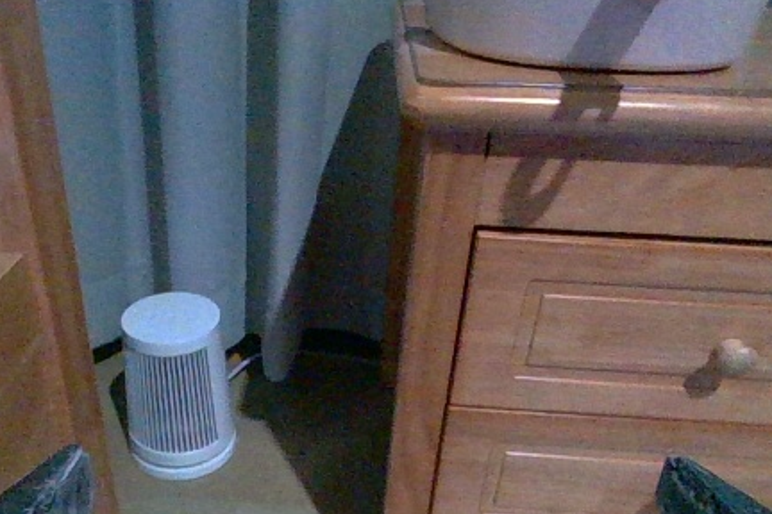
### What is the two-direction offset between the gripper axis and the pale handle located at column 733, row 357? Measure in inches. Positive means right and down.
10.4, 7.0

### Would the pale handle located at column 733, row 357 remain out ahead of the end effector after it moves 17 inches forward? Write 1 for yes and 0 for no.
0

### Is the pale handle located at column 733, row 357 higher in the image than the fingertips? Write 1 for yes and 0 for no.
1

